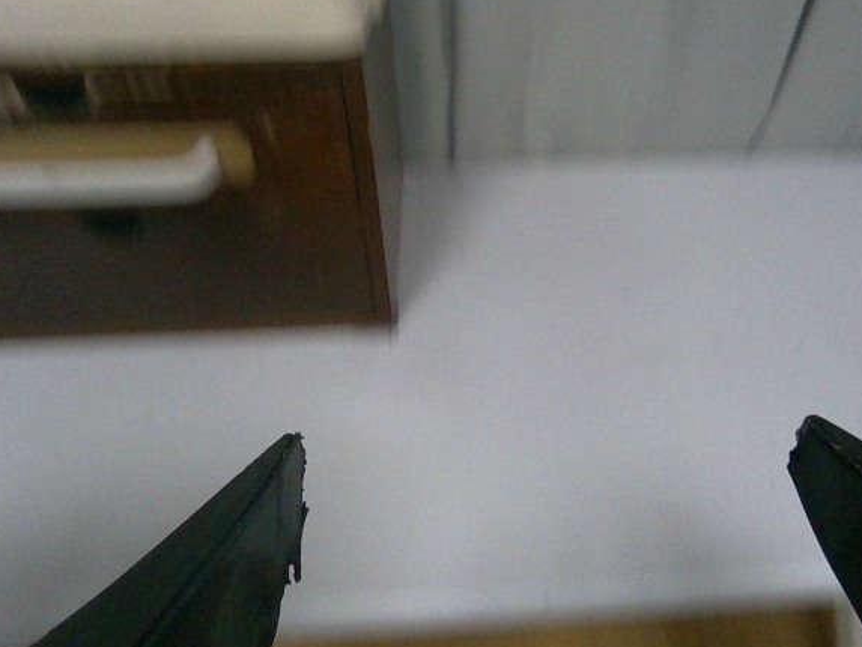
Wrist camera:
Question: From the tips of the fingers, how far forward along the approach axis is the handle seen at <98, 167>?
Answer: 9.9in

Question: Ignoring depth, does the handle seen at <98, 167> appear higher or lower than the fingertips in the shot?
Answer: higher

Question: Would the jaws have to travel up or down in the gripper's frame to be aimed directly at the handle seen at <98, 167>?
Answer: down

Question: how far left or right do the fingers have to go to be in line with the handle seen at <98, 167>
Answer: 8.7in to the left

